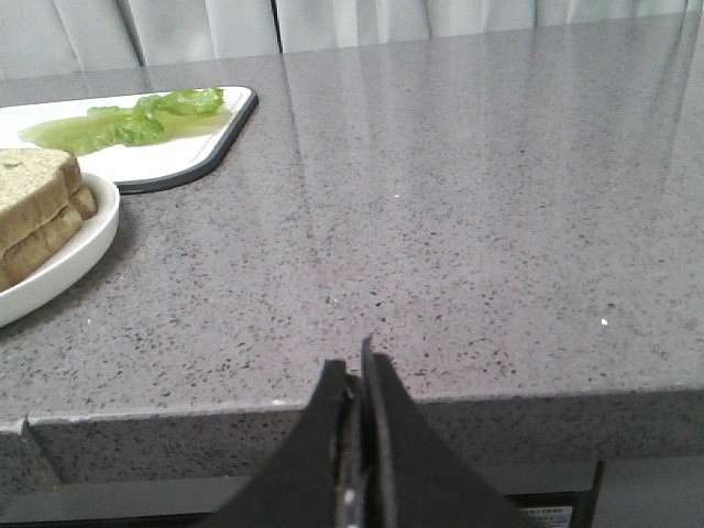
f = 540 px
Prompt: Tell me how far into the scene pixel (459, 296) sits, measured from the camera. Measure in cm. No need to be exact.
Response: about 24 cm

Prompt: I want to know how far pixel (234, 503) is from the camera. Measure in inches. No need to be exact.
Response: about 3 in

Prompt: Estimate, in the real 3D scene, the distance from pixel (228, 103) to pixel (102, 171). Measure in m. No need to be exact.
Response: about 0.16 m

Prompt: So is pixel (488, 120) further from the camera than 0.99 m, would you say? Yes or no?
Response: no

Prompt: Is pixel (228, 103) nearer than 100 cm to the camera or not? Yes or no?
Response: yes

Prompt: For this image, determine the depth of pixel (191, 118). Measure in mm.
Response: about 468 mm

